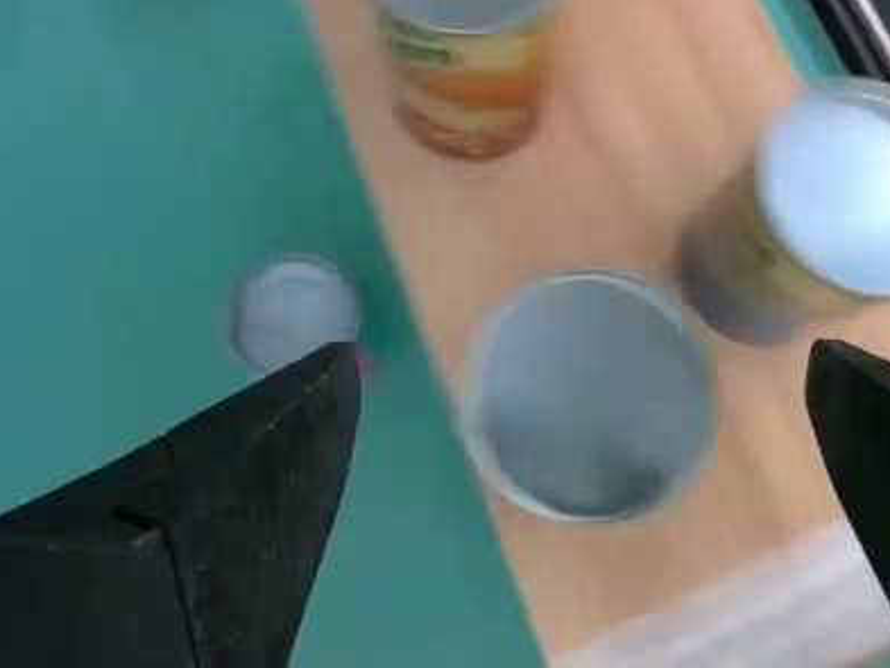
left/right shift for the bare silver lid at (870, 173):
Right: 9.0 cm
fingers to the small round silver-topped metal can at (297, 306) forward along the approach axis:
23.6 cm
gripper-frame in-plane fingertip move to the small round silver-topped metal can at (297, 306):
Left: 12.7 cm and down: 9.5 cm
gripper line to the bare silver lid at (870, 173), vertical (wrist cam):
Up: 0.2 cm
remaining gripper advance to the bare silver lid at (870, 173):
12.0 cm
